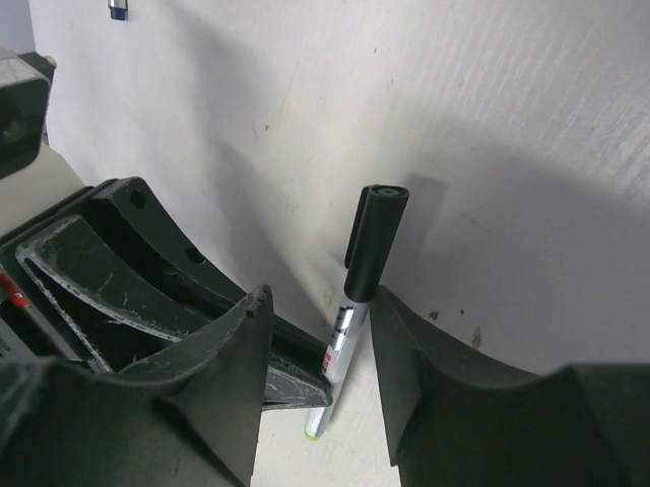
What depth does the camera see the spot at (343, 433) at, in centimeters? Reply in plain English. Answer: From the look of it, the spot at (343, 433) is 18.8 cm from the camera.
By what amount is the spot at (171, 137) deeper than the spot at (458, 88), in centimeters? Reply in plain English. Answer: The depth of the spot at (171, 137) exceeds that of the spot at (458, 88) by 14.4 cm.
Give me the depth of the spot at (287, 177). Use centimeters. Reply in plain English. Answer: The camera's distance to the spot at (287, 177) comes out to 17.7 cm.
